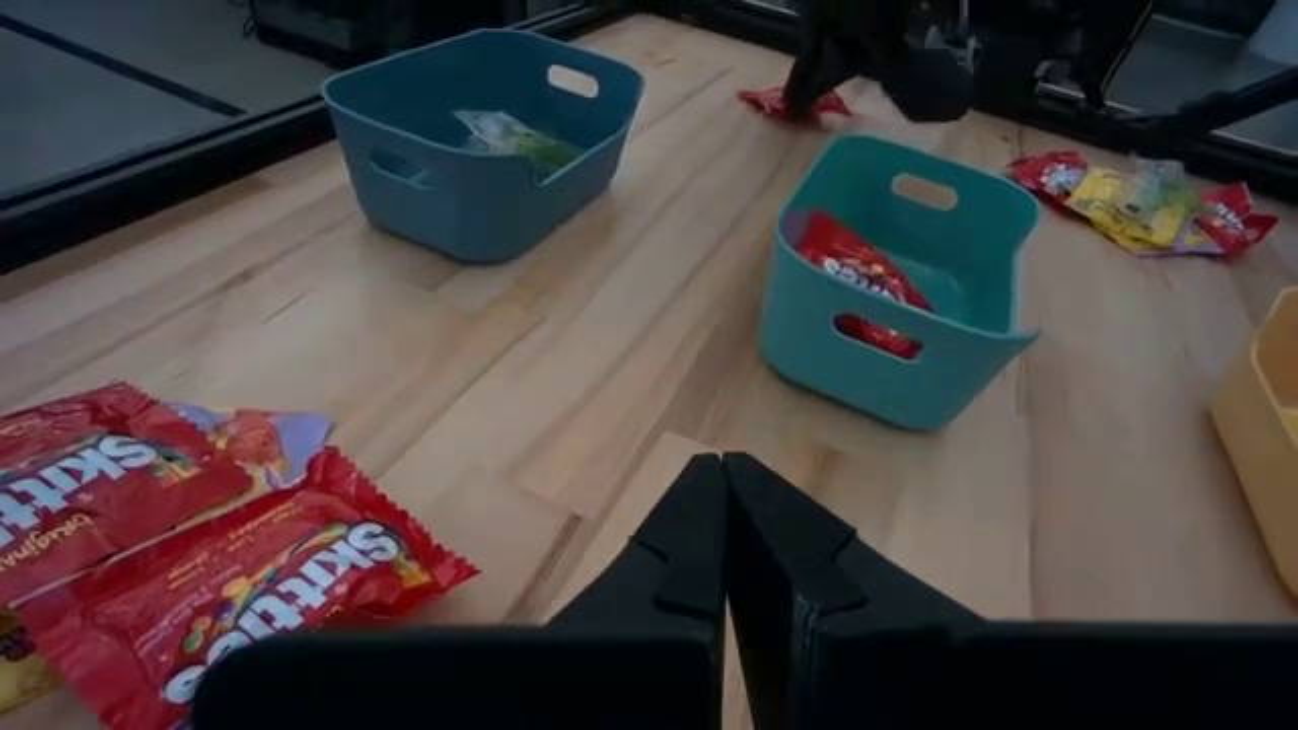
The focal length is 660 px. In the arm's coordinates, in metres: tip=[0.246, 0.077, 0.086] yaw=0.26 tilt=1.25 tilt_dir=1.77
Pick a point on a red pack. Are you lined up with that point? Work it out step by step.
Red pack: at (114, 469)
Where the gripper would land, going straight down: (629, 723)
Error right in the picture ≈ -0.145 m
Error up in the picture ≈ 0.048 m
Picture right, in the arm's axes = (cos(yaw), sin(yaw)) = (cos(0.26), sin(0.26)) = (0.966, 0.257)
Picture up, in the arm's axes = (-sin(yaw), cos(yaw)) = (-0.257, 0.966)
Move = error right · picture right + error up · picture up = -0.145 · (0.966, 0.257) + 0.048 · (-0.257, 0.966) = (-0.152, 0.009) m
Goal = tip + move = (0.246, 0.077) + (-0.152, 0.009) = (0.094, 0.086) m
Distance to move = √((-0.152)² + 0.009²) = 0.152 m
Lined up (within 0.02 m)? 0.152 ≥ 0.02, so no
